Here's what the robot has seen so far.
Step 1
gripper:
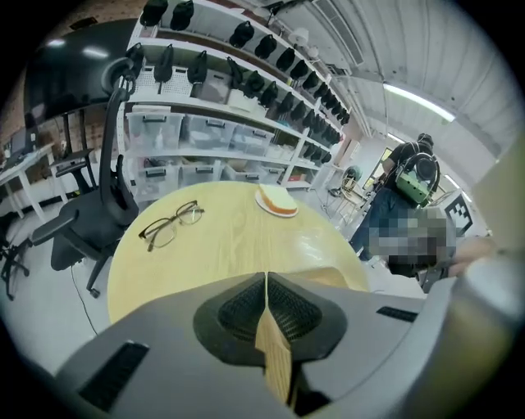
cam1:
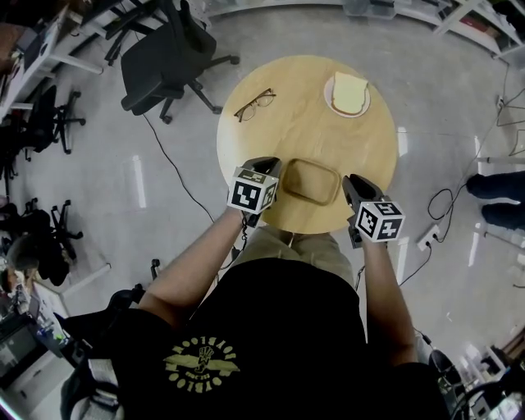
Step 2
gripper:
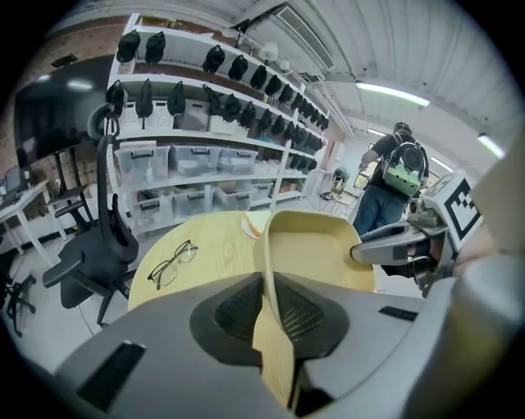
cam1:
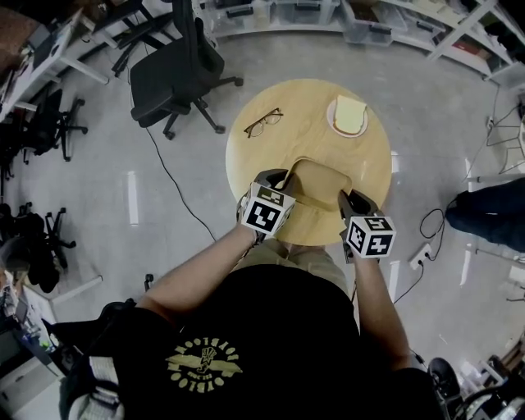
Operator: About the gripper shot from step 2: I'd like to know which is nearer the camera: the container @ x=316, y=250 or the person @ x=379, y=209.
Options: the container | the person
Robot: the container
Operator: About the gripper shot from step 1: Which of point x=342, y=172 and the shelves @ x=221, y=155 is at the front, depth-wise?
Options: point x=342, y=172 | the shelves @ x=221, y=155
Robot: the shelves @ x=221, y=155
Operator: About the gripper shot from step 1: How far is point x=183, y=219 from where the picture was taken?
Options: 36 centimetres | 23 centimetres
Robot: 23 centimetres
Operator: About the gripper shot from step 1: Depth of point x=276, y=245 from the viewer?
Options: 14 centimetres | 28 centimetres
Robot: 28 centimetres
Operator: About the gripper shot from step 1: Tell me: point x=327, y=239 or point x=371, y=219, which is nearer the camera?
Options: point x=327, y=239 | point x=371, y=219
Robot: point x=327, y=239
